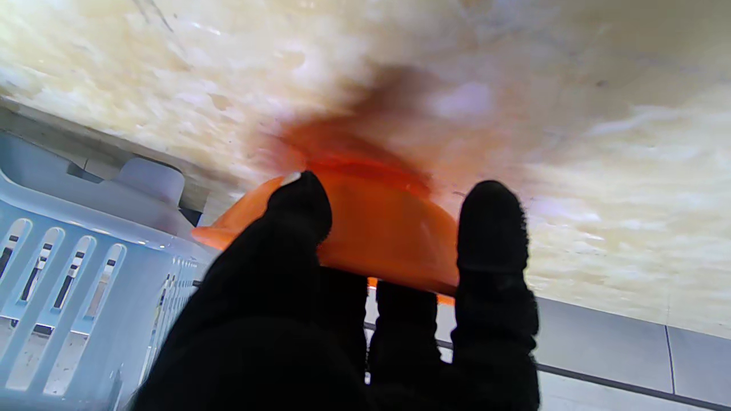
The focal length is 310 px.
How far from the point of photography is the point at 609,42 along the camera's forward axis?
75 mm

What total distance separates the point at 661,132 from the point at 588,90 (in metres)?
0.032

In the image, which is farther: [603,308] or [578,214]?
[603,308]

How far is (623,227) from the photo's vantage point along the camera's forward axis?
0.168m

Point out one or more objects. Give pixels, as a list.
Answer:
- orange bowl (389,229)

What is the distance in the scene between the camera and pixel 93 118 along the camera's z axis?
0.662 feet

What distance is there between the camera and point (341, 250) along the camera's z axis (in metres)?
0.115

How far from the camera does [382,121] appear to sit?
12.9 cm

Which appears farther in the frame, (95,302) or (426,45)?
(95,302)

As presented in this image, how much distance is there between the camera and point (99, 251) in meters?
0.218

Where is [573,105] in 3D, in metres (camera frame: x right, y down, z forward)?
(0.071, -0.033, 0.097)

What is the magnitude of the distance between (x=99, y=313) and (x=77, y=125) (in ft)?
0.445

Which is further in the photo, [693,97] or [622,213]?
[622,213]

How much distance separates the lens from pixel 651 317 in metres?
0.378

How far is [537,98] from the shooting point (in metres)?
0.098

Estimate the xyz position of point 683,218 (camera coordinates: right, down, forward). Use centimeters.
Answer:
(15.7, 0.3, 14.3)

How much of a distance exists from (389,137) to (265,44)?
6.2cm
